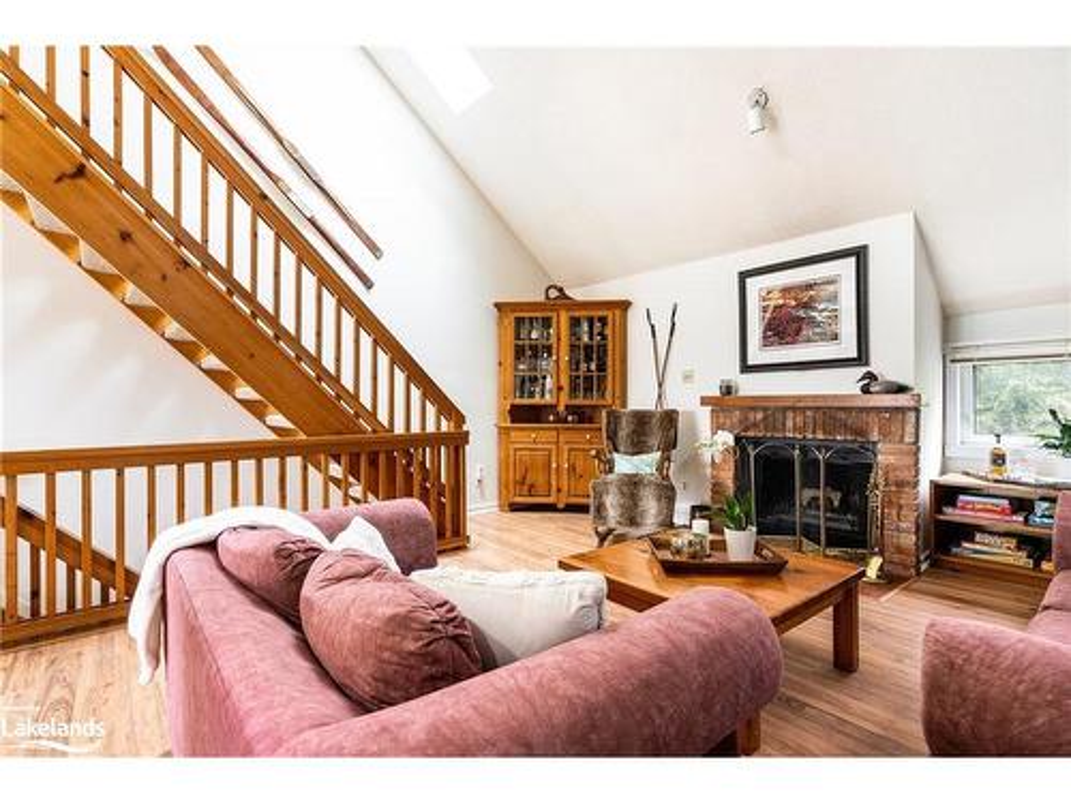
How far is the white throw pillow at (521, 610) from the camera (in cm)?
100.1
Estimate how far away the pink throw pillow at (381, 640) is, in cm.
82.7
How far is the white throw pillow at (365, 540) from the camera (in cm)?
154.8
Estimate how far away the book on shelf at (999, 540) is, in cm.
305.9
